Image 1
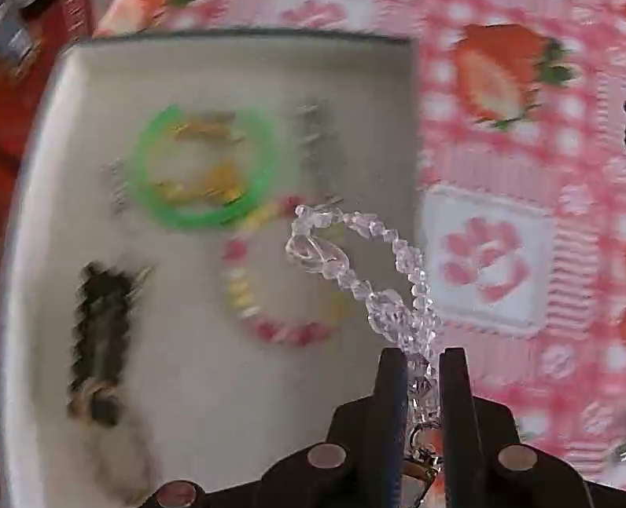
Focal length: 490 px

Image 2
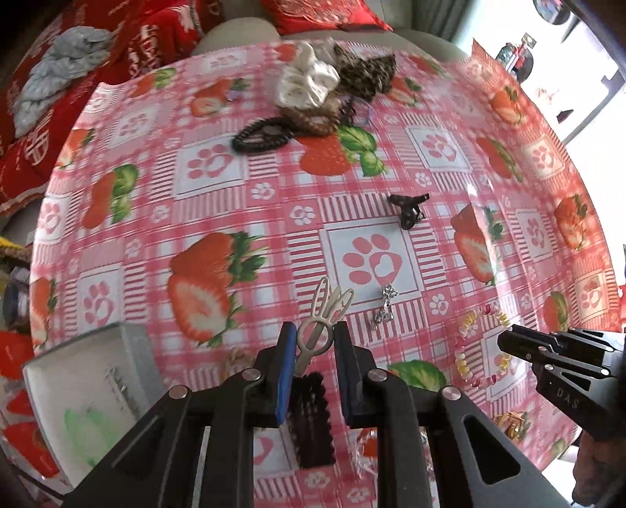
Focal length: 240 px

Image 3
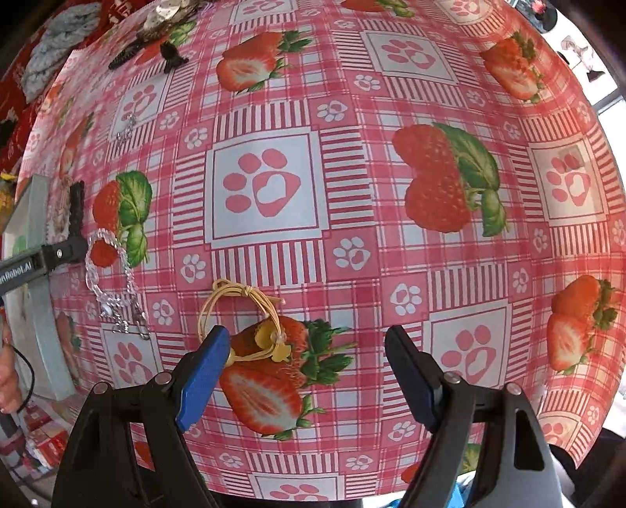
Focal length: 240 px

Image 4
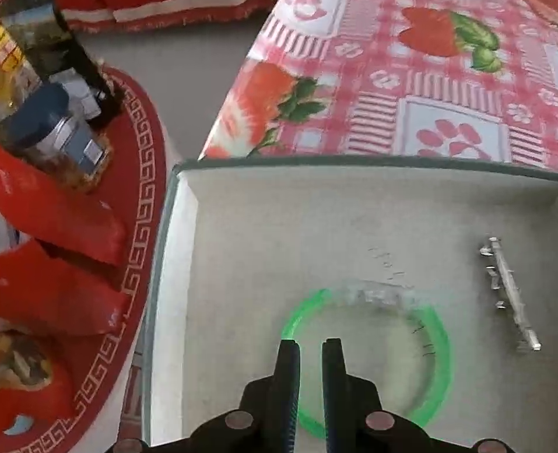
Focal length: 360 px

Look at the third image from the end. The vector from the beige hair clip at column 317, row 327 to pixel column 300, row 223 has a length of 9.4 cm.
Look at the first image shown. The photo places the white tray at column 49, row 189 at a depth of 25.4 cm.
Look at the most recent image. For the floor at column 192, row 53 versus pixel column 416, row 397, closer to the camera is pixel column 416, row 397.
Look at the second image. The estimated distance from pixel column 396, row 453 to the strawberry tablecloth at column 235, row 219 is 18.7 cm.
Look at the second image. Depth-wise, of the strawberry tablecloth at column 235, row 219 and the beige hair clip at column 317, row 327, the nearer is the beige hair clip.
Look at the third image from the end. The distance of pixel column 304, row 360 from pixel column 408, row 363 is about 9.2 cm.
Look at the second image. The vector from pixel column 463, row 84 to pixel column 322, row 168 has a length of 41.5 cm.
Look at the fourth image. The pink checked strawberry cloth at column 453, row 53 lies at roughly 22.6 cm from the camera.
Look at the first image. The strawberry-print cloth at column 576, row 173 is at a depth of 25.2 cm.
